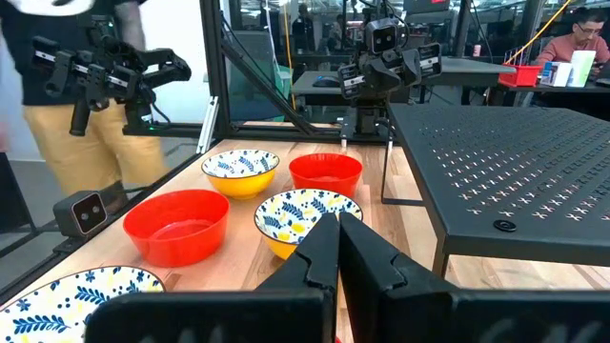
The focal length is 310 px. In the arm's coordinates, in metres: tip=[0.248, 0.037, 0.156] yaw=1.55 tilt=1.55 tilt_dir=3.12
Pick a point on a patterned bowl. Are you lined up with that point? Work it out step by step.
Patterned bowl: at (48, 315)
Where the gripper would land, going straight down: (337, 277)
Gap right in the picture ≈ -0.220 m
Gap up in the picture ≈ 0.088 m (measured in the arm's xy plane; from this camera angle, the point appears below the landing spot)
Picture right, in the arm's axes = (cos(yaw), sin(yaw)) = (cos(1.55), sin(1.55)) = (0.021, 1.000)
Picture up, in the arm's axes = (-sin(yaw), cos(yaw)) = (-1.000, 0.021)
Move = gap right · picture right + gap up · picture up = -0.220 · (0.021, 1.000) + 0.088 · (-1.000, 0.021) = (-0.093, -0.218) m
Goal = tip + move = (0.248, 0.037) + (-0.093, -0.218) = (0.155, -0.181) m
Length of the move = √((-0.093)² + (-0.218)²) = 0.237 m
Lined up (within 0.02 m)? 0.237 ≥ 0.02, so no
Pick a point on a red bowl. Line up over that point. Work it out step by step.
Red bowl: at (174, 225)
Where the gripper would land, going straight down: (337, 277)
Gap right in the picture ≈ -0.198 m
Gap up in the picture ≈ 0.268 m
Picture right, in the arm's axes = (cos(yaw), sin(yaw)) = (cos(1.55), sin(1.55)) = (0.021, 1.000)
Picture up, in the arm's axes = (-sin(yaw), cos(yaw)) = (-1.000, 0.021)
Move = gap right · picture right + gap up · picture up = -0.198 · (0.021, 1.000) + 0.268 · (-1.000, 0.021) = (-0.272, -0.192) m
Goal = tip + move = (0.248, 0.037) + (-0.272, -0.192) = (-0.024, -0.155) m
Length of the move = √((-0.272)² + (-0.192)²) = 0.333 m
Lined up before the move (within 0.02 m)? 0.333 ≥ 0.02, so no
